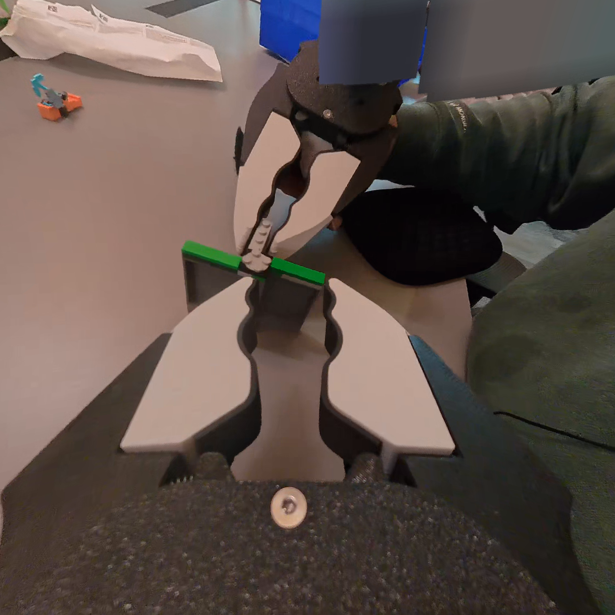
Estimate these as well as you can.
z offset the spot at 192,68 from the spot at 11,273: 0.197 metres
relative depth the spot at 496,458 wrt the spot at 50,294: -0.128 metres
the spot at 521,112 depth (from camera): 0.281 metres
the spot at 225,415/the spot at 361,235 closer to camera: the spot at 225,415
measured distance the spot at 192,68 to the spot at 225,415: 0.492 metres
